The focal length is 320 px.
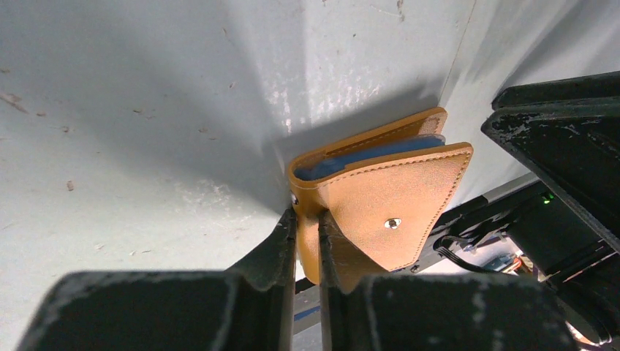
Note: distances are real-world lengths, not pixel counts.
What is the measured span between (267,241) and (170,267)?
0.226 feet

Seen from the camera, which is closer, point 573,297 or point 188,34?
point 188,34

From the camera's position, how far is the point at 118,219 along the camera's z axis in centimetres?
10.6

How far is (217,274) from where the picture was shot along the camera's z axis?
3.4 centimetres

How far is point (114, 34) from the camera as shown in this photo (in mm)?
65

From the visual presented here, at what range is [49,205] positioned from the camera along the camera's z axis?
0.09m

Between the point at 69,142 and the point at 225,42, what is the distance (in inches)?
1.84

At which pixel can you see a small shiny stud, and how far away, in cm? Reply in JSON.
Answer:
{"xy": [392, 223], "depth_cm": 15.5}

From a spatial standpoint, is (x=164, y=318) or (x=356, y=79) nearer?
(x=164, y=318)

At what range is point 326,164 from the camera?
0.399 ft

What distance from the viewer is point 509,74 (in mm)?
144

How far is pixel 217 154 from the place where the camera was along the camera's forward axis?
10.3 centimetres

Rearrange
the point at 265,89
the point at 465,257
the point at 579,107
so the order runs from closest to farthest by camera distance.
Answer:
the point at 265,89
the point at 579,107
the point at 465,257

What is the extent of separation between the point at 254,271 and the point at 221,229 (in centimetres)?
6.8

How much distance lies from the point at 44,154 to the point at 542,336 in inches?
4.07

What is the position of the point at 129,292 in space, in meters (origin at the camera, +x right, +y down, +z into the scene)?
(-0.019, 0.012, 0.033)

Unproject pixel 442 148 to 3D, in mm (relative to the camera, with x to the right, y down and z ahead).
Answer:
(51, -11, 124)

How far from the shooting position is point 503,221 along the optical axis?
32.6cm
